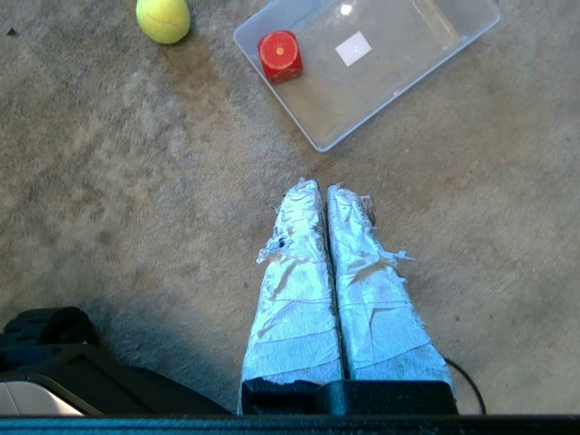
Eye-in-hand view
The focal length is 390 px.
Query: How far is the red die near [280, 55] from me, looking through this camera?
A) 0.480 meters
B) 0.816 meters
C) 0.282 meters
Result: A)
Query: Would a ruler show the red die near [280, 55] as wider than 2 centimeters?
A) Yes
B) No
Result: A)
